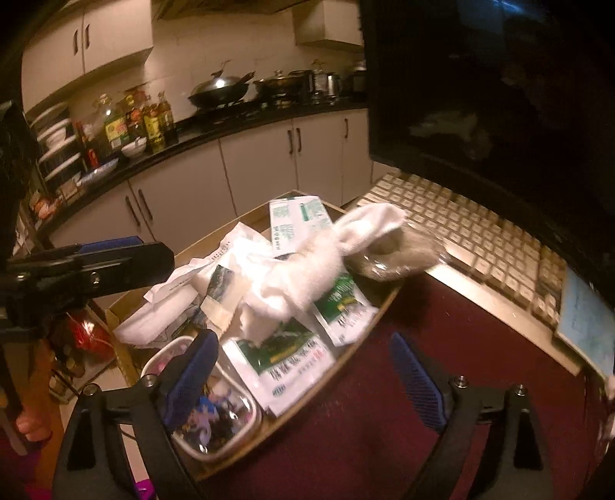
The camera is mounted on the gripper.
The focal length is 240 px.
[request] I'm trying to figure out how much farther back pixel (158, 307) is than pixel (122, 372). Any idea?
[reply] approximately 1.7 inches
[request] Pixel (378, 307) — depth?
[reply] approximately 8.7 inches
[request] Find the depth of pixel (290, 413).
[reply] approximately 5.3 inches
[request] Tell me how far it is between pixel (122, 372) and pixel (290, 413).
[reply] approximately 5.7 inches
[request] Determine the distance from pixel (203, 114) to pixel (378, 307).
[reply] approximately 51.5 inches
[request] Tell me the distance from the viewpoint to pixel (437, 137).
[reply] approximately 10.7 inches
[request] depth of pixel (203, 114)
[reply] approximately 39.4 inches
[request] In this picture, how far from the camera is pixel (261, 193)?
[reply] approximately 43.1 inches
